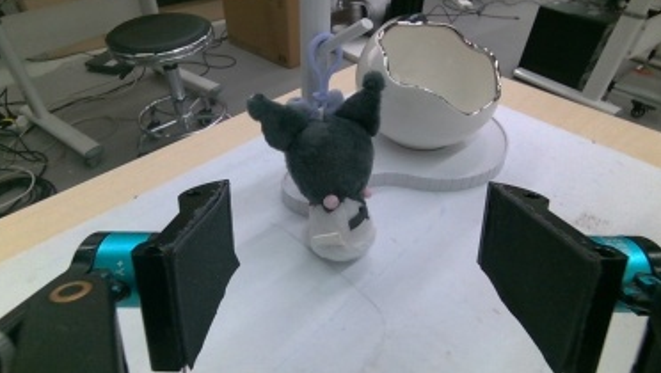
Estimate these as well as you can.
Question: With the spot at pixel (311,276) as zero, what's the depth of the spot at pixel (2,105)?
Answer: 1.23 m

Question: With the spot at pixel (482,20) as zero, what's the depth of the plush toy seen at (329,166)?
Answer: -2.39 m

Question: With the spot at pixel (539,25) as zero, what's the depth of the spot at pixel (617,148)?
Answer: -1.37 m

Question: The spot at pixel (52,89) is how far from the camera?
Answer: 1.74 m

